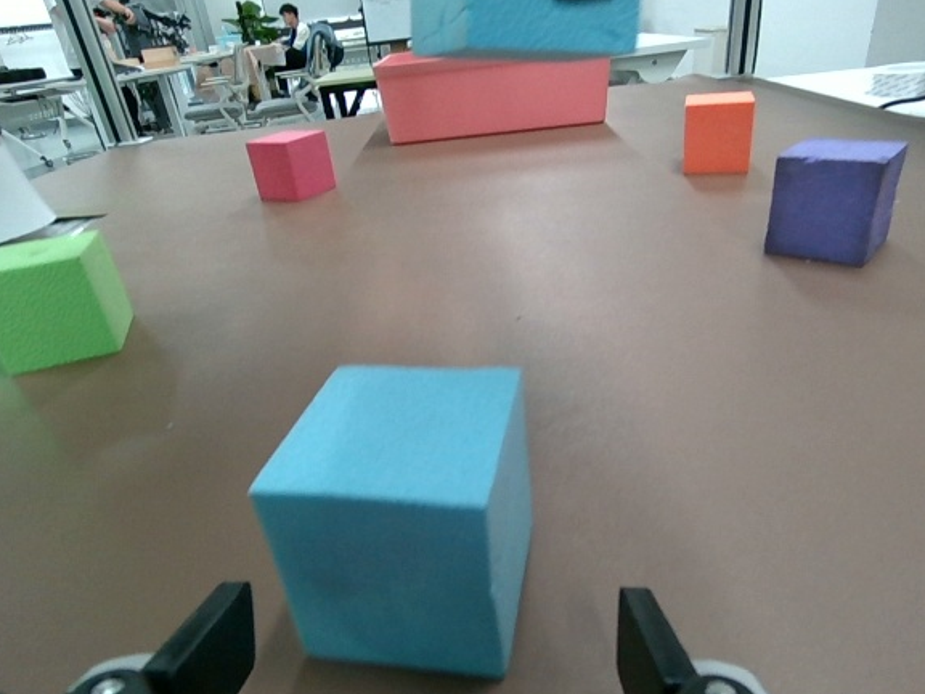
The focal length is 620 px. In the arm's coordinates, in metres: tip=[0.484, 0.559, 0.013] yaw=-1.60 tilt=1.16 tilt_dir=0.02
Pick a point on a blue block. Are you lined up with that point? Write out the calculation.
Blue block: at (484, 21)
Where the gripper would land, going straight down: (441, 599)
Error right in the picture ~ 0.026 m
Error up in the picture ~ 0.108 m
Picture right, in the arm's axes = (cos(yaw), sin(yaw)) = (cos(-1.60), sin(-1.60)) = (-0.029, -1.000)
Picture up, in the arm's axes = (-sin(yaw), cos(yaw)) = (1.000, -0.029)
Move = error right * picture right + error up * picture up = 0.026 * (-0.029, -1.000) + 0.108 * (1.000, -0.029) = (0.107, -0.029) m
Target = tip + move = (0.484, 0.559) + (0.107, -0.029) = (0.591, 0.530) m
Distance to move = sqrt(0.107**2 + (-0.029)**2) = 0.111 m
Lined up (within 0.02 m)? 0.111 >= 0.02, so no
